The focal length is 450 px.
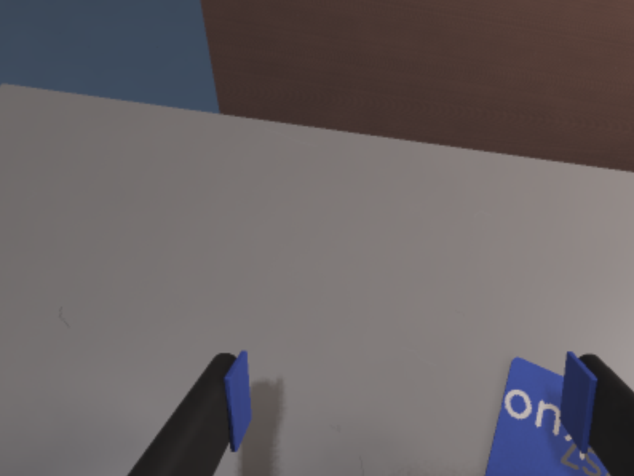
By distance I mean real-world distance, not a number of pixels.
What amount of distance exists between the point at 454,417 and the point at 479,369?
0.023 meters

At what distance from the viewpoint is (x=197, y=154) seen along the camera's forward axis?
9.20 inches

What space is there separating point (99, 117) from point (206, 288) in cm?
11.3

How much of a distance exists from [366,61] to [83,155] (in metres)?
0.464

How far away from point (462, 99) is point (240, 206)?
52.1cm

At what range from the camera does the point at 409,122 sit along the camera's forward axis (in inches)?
27.00

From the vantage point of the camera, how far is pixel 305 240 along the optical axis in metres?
0.209

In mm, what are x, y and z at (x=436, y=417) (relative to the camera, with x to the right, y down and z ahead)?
(46, 69, 168)

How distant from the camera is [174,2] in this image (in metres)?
1.495

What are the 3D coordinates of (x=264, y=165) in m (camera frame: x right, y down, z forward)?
(-0.025, -0.036, 0.232)

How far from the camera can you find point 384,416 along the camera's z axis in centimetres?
16.8

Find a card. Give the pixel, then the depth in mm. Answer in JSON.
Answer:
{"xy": [554, 465], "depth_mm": 158}

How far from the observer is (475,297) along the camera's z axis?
19.6cm

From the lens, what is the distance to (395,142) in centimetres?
24.6

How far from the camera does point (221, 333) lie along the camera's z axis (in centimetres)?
18.4
